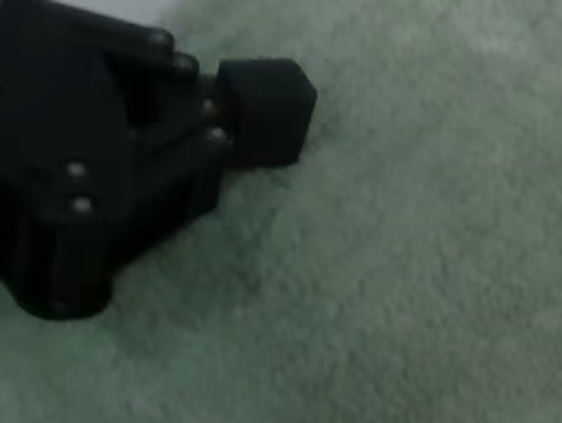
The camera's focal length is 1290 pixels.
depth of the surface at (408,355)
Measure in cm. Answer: Approximately 26.3cm.
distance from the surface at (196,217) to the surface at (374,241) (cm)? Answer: About 3.8cm, straight-line.
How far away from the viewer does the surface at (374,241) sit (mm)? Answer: Around 278mm.
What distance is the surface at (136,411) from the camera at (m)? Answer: 0.263m, roughly.
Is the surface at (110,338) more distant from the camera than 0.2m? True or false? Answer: true
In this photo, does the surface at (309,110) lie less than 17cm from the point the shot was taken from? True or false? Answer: false
